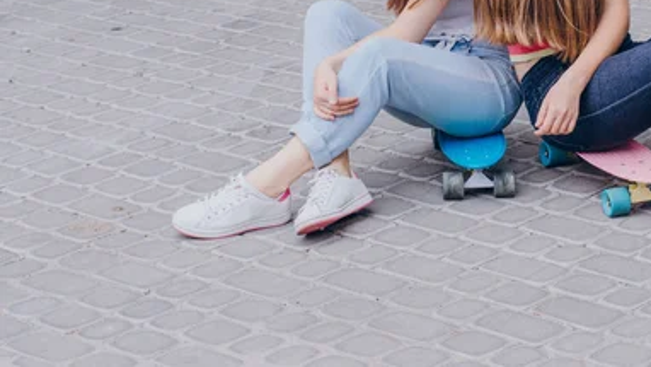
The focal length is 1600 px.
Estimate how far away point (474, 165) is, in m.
4.430
